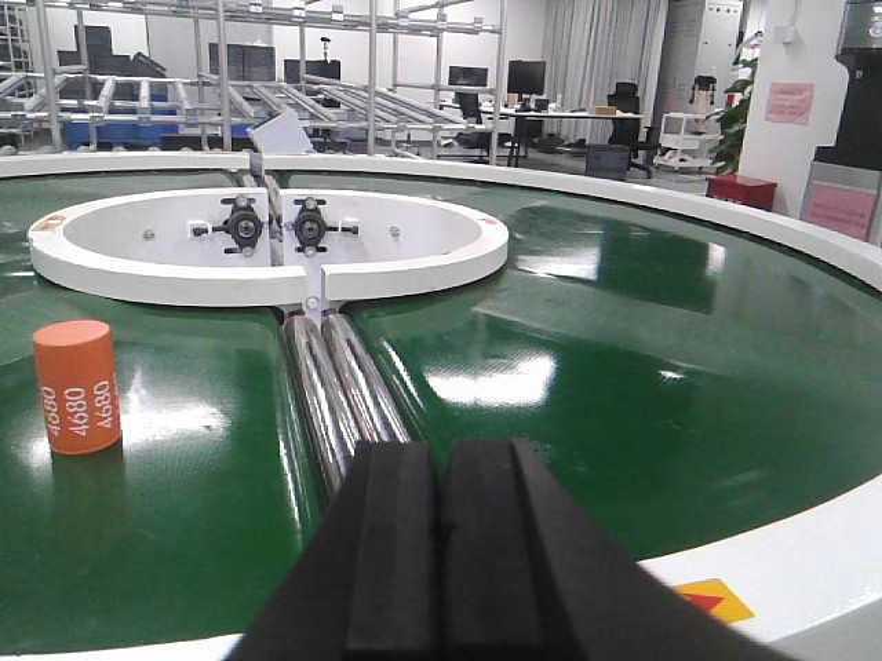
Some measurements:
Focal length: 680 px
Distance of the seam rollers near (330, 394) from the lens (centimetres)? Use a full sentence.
The distance between the lens and the seam rollers near (330, 394) is 54.2cm.
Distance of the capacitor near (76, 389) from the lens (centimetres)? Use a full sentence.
The distance between the lens and the capacitor near (76, 389) is 42.9cm.
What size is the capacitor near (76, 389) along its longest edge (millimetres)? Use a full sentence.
The actual length of the capacitor near (76, 389) is close to 86mm.
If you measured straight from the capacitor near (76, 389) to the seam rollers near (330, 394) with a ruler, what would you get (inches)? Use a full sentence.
distance from the capacitor near (76, 389) to the seam rollers near (330, 394) is roughly 7.1in
